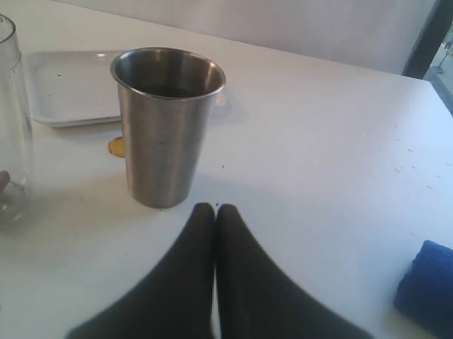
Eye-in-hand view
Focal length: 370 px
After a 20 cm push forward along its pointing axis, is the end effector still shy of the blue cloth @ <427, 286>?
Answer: no
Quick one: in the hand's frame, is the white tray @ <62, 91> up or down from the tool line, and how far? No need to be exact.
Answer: down: 3 cm
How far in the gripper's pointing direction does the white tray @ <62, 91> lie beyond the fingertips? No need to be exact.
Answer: approximately 38 cm
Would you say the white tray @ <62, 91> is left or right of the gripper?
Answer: left
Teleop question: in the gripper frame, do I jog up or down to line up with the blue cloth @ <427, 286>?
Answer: down
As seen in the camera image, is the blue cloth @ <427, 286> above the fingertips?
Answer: no
